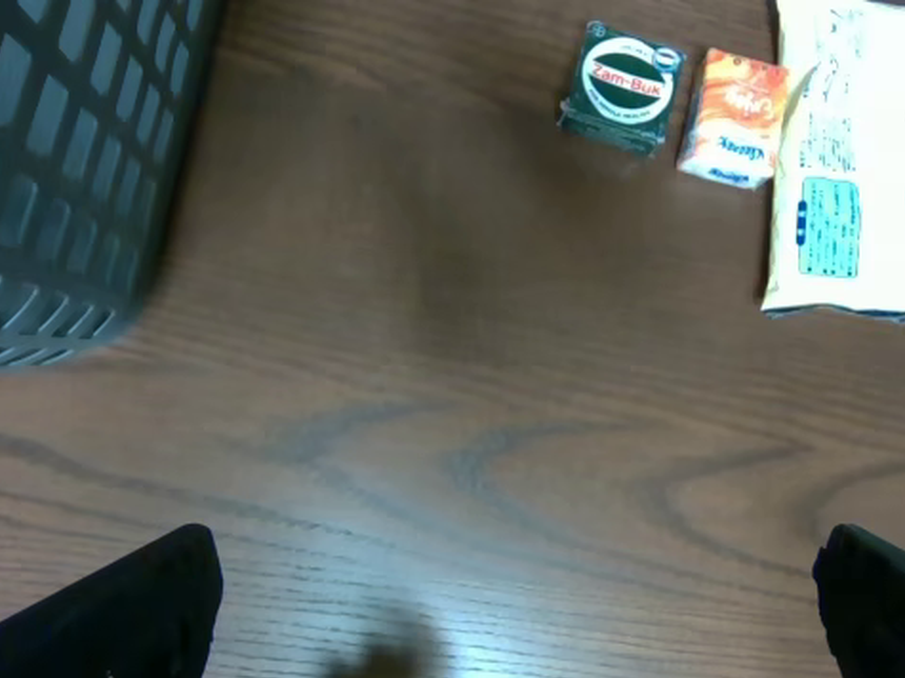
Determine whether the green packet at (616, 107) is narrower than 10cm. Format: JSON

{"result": true}

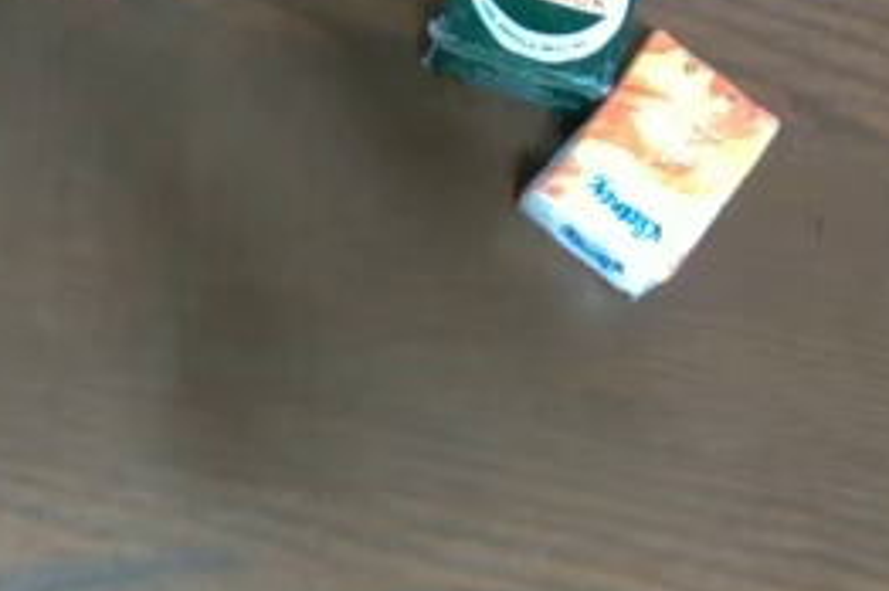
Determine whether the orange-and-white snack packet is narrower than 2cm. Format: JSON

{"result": false}

